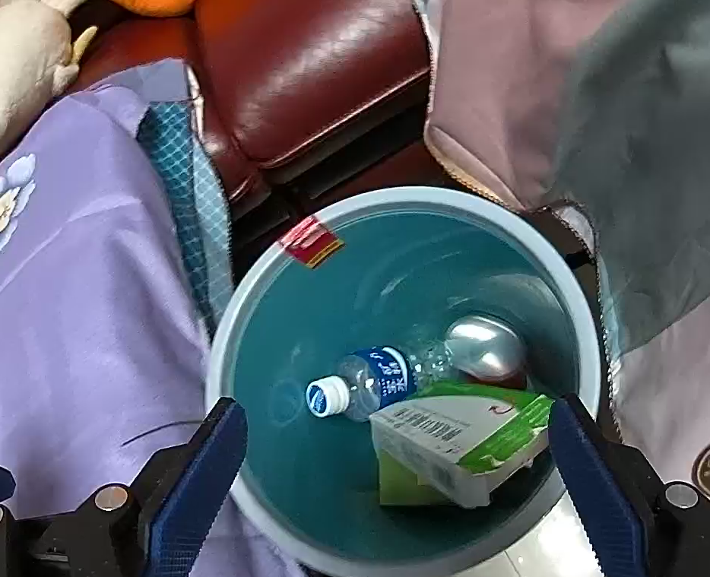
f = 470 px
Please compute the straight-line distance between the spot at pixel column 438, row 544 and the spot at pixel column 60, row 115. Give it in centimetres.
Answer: Roughly 50.1 centimetres in a straight line.
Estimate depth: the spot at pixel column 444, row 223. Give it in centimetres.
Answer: Somewhere near 29.1 centimetres.
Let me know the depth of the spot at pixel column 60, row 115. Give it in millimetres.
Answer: Close to 389 millimetres.
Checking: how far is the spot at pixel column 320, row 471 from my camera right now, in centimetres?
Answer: About 33.9 centimetres from the camera.
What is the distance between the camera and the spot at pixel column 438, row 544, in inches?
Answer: Looks like 9.0 inches.
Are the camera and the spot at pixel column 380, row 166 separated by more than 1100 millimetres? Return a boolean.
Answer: False
